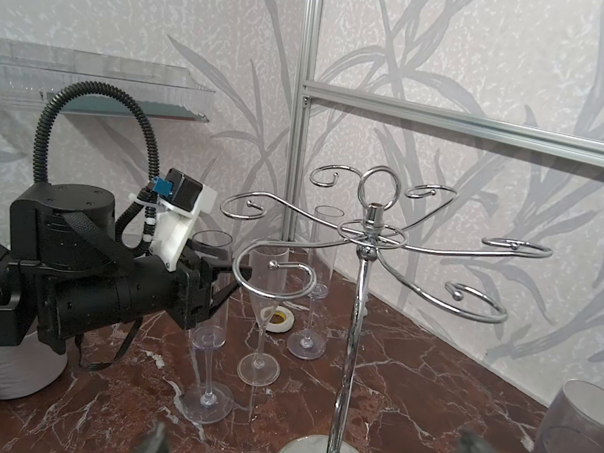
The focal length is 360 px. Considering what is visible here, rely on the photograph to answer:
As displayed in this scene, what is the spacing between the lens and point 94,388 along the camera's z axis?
513 mm

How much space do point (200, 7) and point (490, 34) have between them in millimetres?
534

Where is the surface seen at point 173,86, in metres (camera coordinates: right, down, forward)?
(-0.249, -0.252, 0.714)

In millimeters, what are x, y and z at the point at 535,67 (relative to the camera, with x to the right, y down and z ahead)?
(370, -234, 571)

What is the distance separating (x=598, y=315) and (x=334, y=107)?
65.1 centimetres

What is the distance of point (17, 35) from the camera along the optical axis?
56.1cm

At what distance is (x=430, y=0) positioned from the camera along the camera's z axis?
2.218 ft

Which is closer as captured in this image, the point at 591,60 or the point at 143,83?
the point at 591,60

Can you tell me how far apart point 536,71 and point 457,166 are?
183 mm

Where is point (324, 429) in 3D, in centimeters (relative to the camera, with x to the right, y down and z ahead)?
(3.1, 27.0, 49.5)

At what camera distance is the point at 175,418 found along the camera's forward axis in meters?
0.486

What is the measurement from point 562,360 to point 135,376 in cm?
69.9

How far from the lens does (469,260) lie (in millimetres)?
693

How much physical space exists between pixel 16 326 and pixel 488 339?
725 millimetres

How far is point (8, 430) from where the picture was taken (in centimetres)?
44.3

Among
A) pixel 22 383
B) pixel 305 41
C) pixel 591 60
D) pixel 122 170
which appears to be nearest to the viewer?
pixel 22 383

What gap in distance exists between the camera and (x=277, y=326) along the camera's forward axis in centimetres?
67.0

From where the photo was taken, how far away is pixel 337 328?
2.293ft

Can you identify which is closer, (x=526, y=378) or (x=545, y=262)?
(x=545, y=262)

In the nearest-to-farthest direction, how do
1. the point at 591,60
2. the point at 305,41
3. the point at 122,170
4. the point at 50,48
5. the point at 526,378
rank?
the point at 591,60
the point at 50,48
the point at 526,378
the point at 122,170
the point at 305,41

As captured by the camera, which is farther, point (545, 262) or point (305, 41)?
point (305, 41)

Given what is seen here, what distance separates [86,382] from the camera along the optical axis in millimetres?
521

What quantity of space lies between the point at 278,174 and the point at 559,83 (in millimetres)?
640
